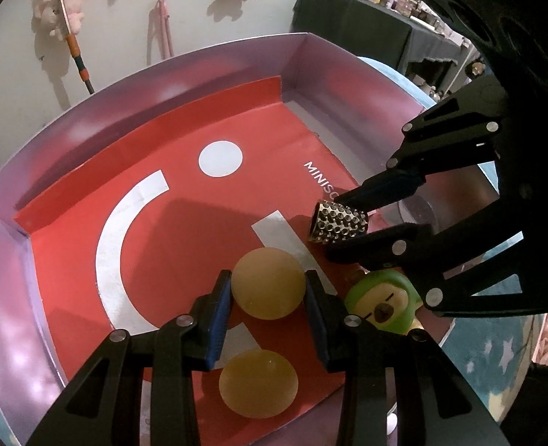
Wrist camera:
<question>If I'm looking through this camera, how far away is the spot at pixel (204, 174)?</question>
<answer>The depth is 6.0 inches.</answer>
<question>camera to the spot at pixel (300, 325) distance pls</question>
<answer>Its depth is about 4.7 inches.</answer>
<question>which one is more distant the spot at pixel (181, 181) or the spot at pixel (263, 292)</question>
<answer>The spot at pixel (181, 181) lies farther out.</answer>
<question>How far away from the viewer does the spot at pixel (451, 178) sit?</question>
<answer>The spot at pixel (451, 178) sits about 5.0 inches away.</answer>
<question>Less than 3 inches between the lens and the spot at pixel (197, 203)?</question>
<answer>no</answer>
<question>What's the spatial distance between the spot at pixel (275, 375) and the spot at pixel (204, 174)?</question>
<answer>5.2 inches</answer>
